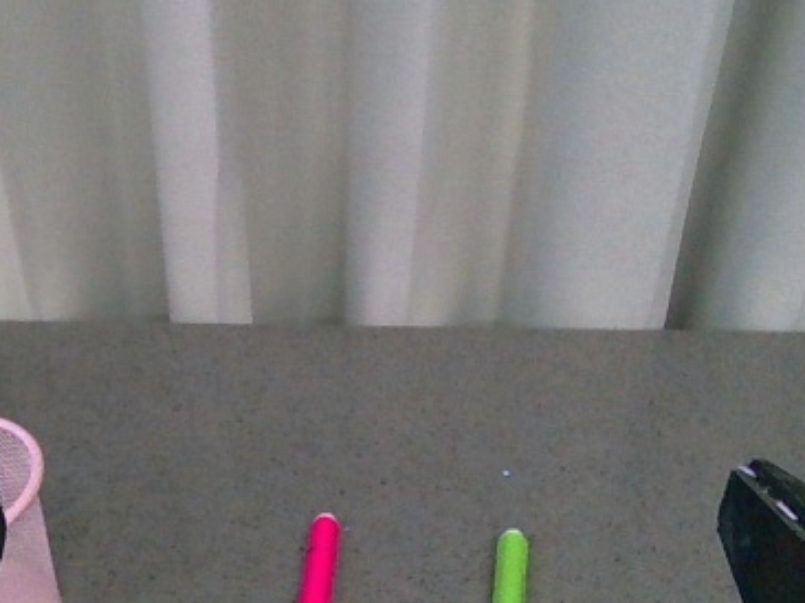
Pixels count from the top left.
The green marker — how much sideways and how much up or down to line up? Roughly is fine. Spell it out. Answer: Eleven centimetres right, twenty-seven centimetres down.
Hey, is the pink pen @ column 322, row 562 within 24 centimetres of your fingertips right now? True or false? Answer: False.
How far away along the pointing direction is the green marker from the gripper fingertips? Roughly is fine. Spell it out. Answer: Twenty-four centimetres.
